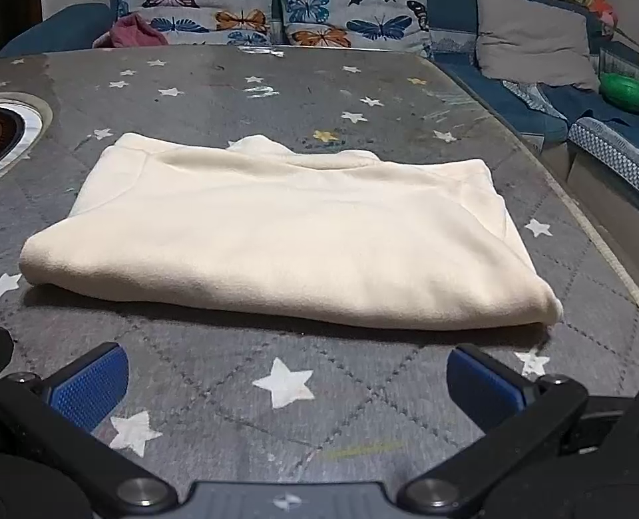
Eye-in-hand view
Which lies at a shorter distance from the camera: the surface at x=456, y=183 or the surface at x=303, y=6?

surface at x=456, y=183

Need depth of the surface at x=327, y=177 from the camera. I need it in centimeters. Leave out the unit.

32.1

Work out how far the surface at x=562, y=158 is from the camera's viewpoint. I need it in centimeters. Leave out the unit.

160.1

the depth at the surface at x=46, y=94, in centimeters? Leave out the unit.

47.3

